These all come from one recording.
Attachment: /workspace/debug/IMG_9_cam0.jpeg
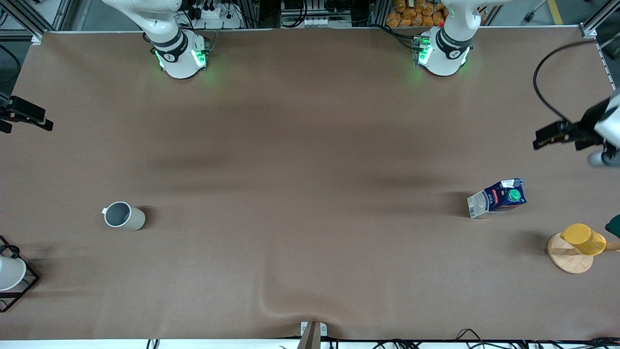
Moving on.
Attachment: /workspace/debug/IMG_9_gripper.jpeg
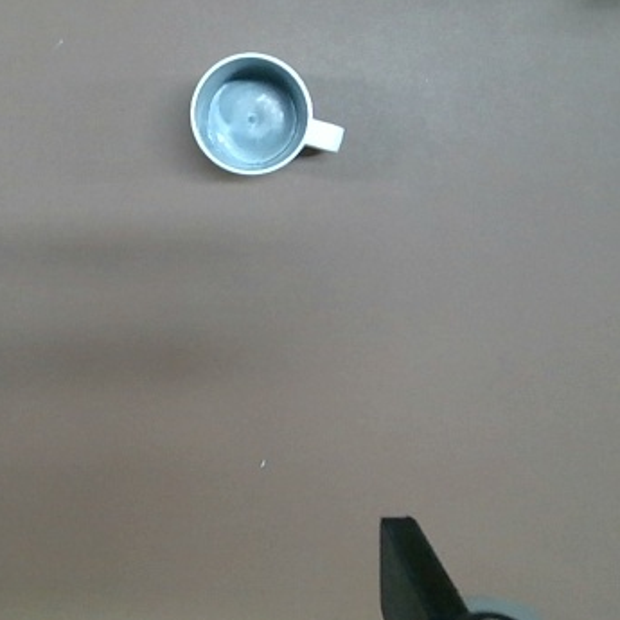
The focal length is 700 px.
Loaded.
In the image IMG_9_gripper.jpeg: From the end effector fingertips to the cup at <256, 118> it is four hundred thirty-five millimetres.
